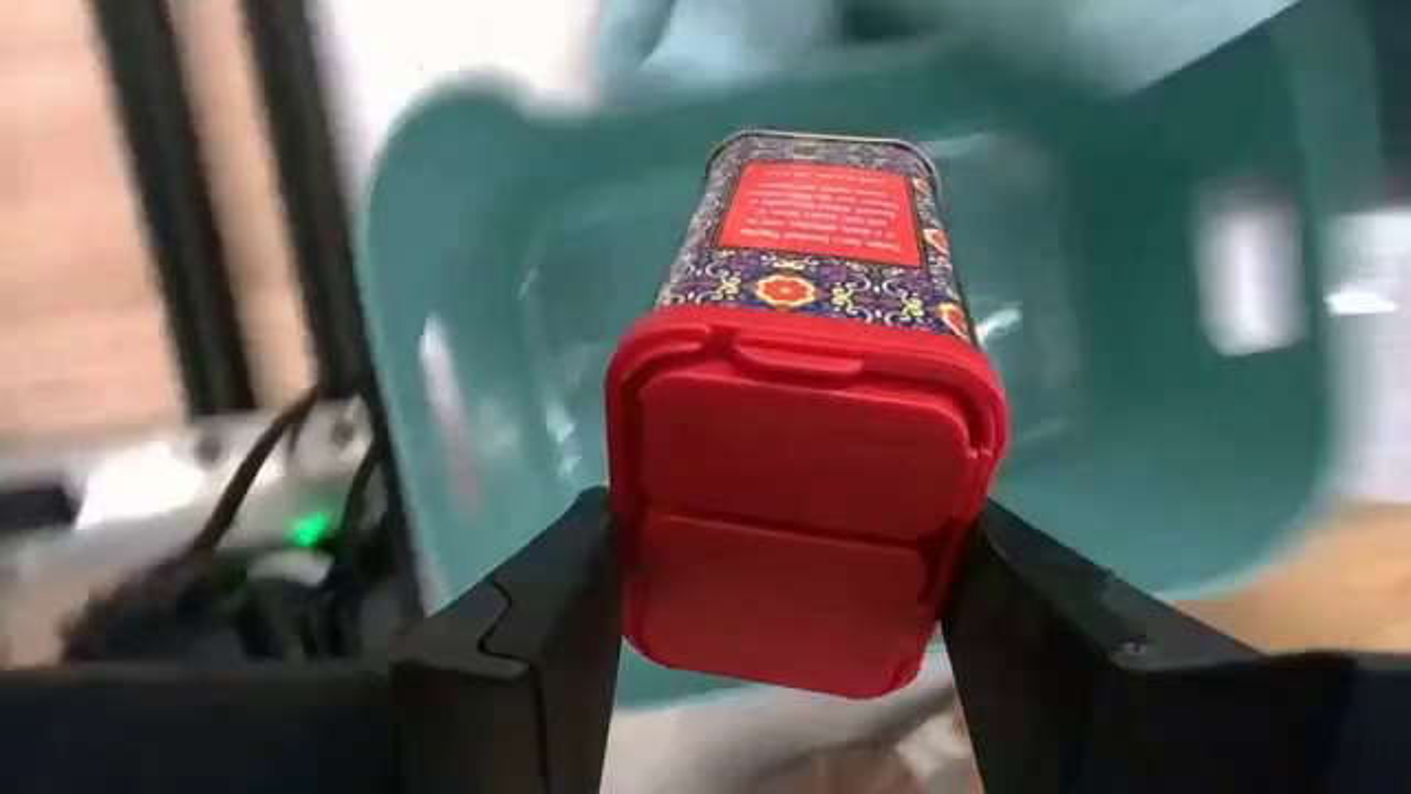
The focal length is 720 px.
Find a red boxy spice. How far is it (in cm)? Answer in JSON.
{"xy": [799, 378], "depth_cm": 7.7}
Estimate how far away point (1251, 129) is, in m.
0.22
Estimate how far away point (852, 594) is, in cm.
9.2
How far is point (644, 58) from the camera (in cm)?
26.6
